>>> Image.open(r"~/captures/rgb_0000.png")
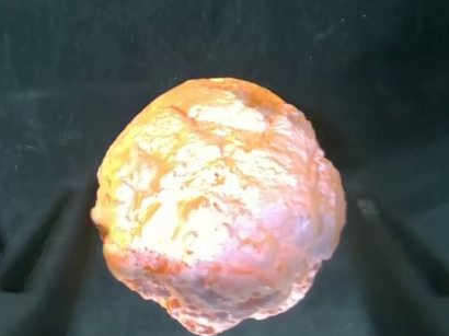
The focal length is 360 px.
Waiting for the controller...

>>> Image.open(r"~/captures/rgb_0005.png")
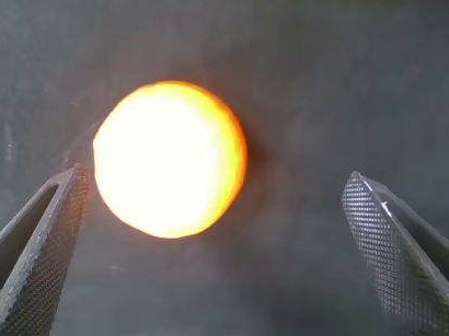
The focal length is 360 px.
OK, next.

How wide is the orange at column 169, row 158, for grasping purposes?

6.9 cm.

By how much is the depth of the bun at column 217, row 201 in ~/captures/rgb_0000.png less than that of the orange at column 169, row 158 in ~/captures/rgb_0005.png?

6.9 cm.

